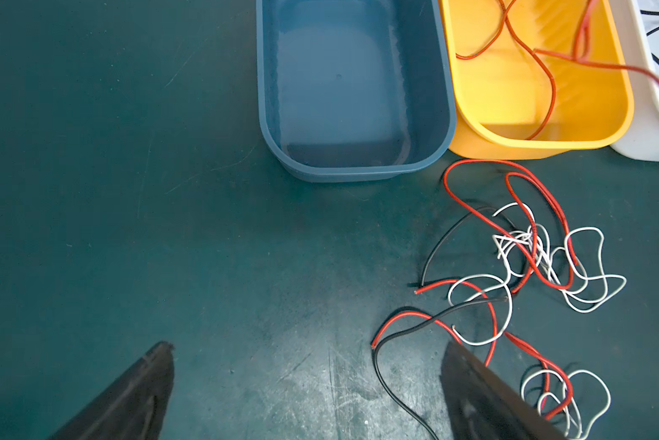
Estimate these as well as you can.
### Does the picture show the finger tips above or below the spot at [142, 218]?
Below.

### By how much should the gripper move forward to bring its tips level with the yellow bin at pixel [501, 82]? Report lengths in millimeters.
277 millimeters.

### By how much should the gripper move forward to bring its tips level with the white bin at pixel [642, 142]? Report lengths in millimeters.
207 millimeters.

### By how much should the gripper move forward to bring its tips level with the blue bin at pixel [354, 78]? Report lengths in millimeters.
270 millimeters.

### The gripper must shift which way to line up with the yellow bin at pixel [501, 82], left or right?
Right.

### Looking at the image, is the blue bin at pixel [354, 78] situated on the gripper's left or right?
Right.

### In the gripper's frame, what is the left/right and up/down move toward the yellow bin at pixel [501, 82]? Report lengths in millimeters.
225 millimeters right, then 53 millimeters up.

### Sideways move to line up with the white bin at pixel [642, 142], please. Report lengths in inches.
13.2 inches right.

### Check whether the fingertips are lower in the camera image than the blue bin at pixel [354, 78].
Yes.

